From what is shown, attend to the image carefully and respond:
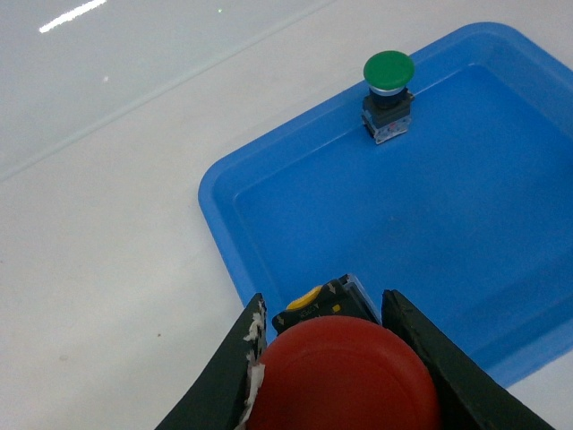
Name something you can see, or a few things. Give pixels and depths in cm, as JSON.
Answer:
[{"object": "red button", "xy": [345, 375], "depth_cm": 7.0}, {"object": "green button", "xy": [387, 94], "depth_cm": 28.5}]

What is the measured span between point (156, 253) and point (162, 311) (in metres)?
0.058

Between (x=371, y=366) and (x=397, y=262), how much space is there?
0.774 ft

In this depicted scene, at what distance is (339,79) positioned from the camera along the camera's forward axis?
390 mm

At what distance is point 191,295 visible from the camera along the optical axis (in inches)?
12.67

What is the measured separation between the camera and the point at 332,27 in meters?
0.427

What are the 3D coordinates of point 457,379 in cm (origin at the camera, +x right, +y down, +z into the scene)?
(3.0, 2.9, 6.7)

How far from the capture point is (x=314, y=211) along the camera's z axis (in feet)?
1.078

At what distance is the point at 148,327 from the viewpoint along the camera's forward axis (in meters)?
0.318

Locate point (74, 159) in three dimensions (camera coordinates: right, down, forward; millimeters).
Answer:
(-262, -77, 425)

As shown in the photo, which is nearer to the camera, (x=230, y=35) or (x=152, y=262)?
(x=152, y=262)

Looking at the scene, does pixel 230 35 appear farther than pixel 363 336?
Yes

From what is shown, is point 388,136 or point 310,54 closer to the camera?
point 388,136

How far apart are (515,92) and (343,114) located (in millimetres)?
163

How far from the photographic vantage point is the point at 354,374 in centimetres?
7.0

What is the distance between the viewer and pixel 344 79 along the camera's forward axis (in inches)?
15.28

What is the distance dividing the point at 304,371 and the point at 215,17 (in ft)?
1.508

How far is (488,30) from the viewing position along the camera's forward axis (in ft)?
1.104
